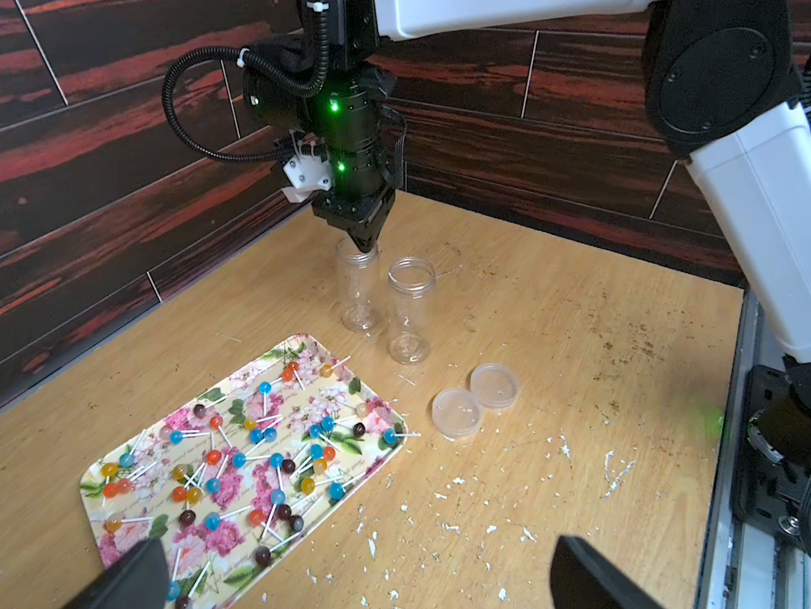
Question: Moving the flowered tray at pixel (124,495) away from the photo's centre by pulling: which side is the puller on, right or left?
Answer: left

Question: When a scanner sweeps this picture from top to bottom, does it reach the jar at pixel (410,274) later than the translucent lid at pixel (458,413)?
Answer: no

Question: As seen from the camera, a string stretched from the gripper to the jar would run in which direction, left or right?
Answer: right

Question: If you slide a card upward over the picture from the bottom, which of the translucent lid or the jar disappears sooner?
Answer: the translucent lid

